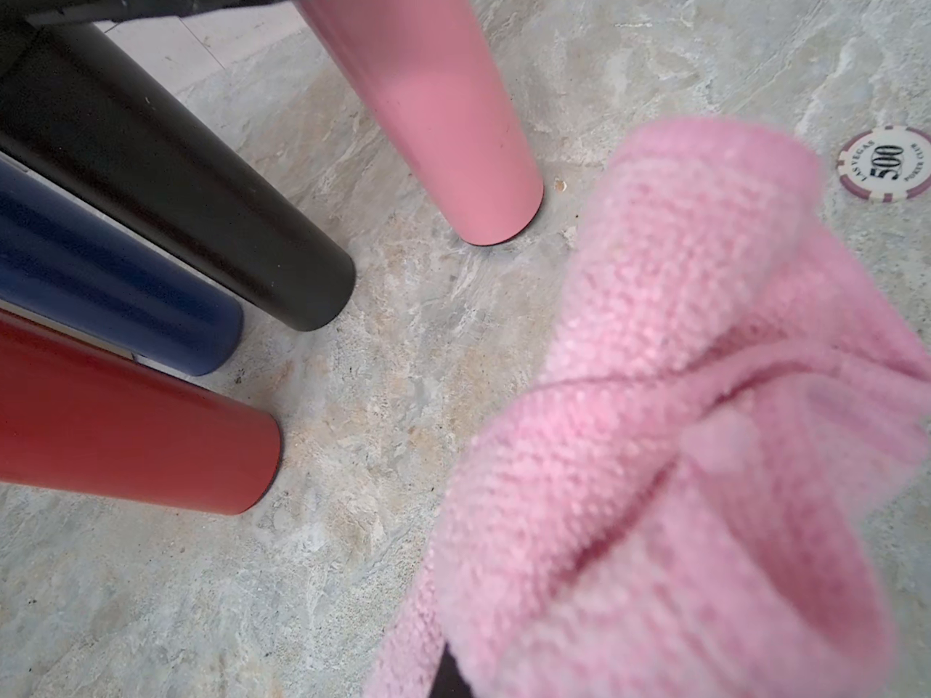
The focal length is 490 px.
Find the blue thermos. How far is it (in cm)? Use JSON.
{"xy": [6, 229], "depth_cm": 26.0}
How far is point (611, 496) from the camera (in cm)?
6.2
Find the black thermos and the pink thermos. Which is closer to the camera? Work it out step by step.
Black thermos: at (159, 184), depth ≈ 24.1 cm
Pink thermos: at (420, 78), depth ≈ 21.3 cm
Compare the depths: 21.3 < 24.1
Closer to the camera: pink thermos
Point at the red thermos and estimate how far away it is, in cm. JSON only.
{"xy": [45, 394], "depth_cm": 20.7}
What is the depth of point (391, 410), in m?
0.296
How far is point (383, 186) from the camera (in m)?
0.380
